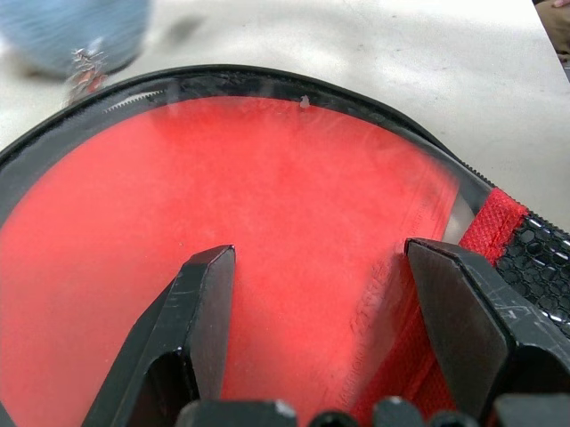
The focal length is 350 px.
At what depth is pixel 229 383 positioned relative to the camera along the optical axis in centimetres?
9.4

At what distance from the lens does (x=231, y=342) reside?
0.099 meters

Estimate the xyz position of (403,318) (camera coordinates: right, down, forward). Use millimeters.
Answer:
(34, 30, 101)

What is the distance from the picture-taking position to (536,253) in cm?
10.2

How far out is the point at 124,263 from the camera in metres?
0.112

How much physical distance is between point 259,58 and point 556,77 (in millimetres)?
155

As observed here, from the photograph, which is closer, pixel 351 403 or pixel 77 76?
pixel 351 403

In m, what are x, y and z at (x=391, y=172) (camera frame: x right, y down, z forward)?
(0.039, -0.016, 0.130)

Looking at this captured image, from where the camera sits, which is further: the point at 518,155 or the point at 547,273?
the point at 518,155

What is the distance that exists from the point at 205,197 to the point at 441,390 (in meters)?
0.093

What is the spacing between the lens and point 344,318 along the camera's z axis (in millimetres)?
102

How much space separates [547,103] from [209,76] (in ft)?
0.535

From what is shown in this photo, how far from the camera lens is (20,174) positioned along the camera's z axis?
0.132 m

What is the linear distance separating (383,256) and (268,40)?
149mm

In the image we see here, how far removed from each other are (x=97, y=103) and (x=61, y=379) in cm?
11.3

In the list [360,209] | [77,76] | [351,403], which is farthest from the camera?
[77,76]

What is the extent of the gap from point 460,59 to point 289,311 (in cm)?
17.2

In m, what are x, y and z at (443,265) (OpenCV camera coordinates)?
(0.037, 0.012, 0.081)

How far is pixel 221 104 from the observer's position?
15.6 centimetres

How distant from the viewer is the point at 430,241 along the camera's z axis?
0.315 feet

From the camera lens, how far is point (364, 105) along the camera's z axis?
15.2cm

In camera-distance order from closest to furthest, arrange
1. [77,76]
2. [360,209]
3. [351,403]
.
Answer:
[351,403] → [360,209] → [77,76]

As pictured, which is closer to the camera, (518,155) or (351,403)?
(351,403)
